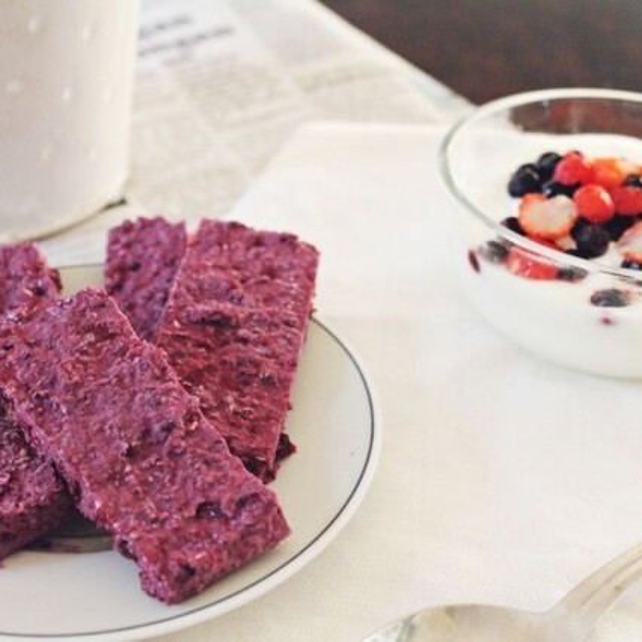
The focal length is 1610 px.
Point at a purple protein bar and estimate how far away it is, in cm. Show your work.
Pixel: (131, 443)
Edges: (23, 317), (237, 567)
Size in pixels = √((237 - 23)² + (567 - 317)²) = 329 px
Actual size ≈ 8.8 cm
Depth = focal length · actual size / size in pixels = 1610 · 8.8 / 329 = 43.1 cm
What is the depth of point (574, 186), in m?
0.54
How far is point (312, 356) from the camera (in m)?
0.50
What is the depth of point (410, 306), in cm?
55.8
